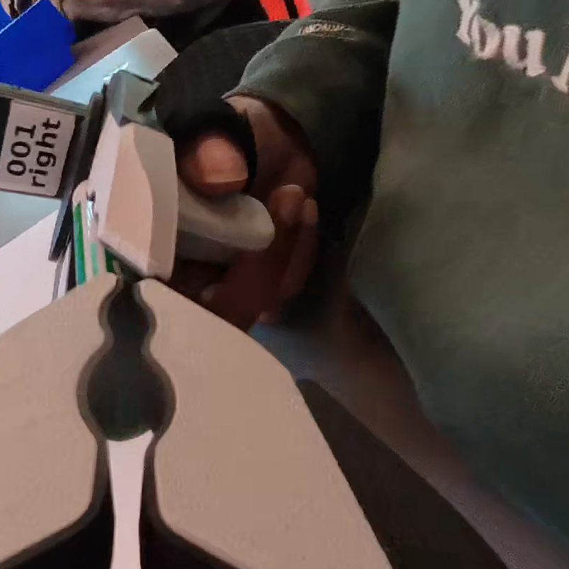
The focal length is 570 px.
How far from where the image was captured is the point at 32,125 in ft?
0.761

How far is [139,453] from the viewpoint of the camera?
23.6 centimetres

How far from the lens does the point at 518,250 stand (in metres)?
0.166

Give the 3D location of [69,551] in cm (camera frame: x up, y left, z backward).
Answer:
(-3.2, 2.6, -6.2)

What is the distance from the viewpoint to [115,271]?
5.45 inches

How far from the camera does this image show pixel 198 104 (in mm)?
183

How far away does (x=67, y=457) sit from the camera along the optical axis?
74 mm

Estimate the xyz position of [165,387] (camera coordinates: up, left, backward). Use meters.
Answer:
(-0.017, 0.021, -0.092)

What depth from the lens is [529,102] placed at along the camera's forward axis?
0.567 feet

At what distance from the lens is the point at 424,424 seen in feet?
0.694

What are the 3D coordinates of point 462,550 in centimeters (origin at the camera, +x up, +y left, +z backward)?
(-3.2, -2.0, -7.5)

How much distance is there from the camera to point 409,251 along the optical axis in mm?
205
